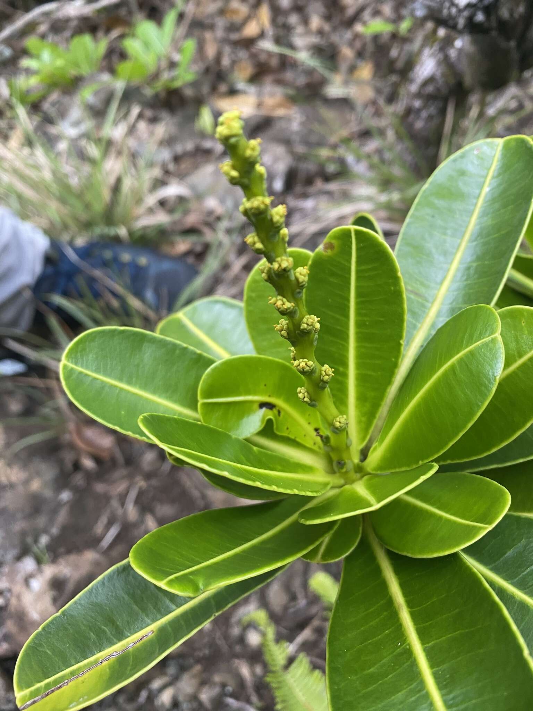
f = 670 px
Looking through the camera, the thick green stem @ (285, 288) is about 10.0 inches away.
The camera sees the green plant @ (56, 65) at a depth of 38.6 inches.
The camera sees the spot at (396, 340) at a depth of 11.9 inches.
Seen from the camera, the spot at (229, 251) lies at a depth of 29.6 inches.
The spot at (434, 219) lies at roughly 12.9 inches from the camera.
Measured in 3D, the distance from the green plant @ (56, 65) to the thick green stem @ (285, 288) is 34.9 inches.
